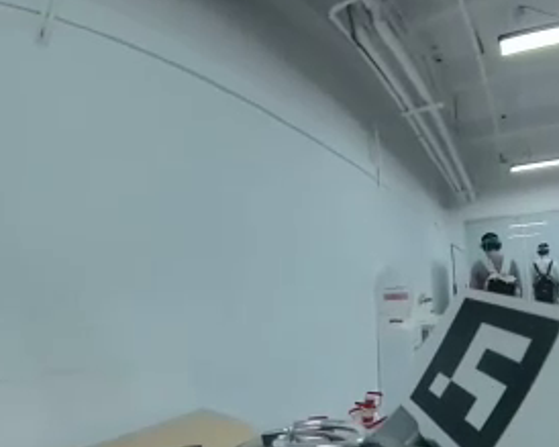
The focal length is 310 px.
Need to know the nearer one: the spot at column 492, row 43 or the spot at column 311, row 58.
1) the spot at column 492, row 43 2) the spot at column 311, row 58
2

2 meters: is the spot at column 182, row 388 farther than that from the camera?
1) Yes 2) No
2

the spot at column 435, row 207 further than 2 meters from cam
1) No 2) Yes
2

Is the spot at column 68, row 50 or the spot at column 366, row 209 the nearer one?
1) the spot at column 68, row 50 2) the spot at column 366, row 209
1

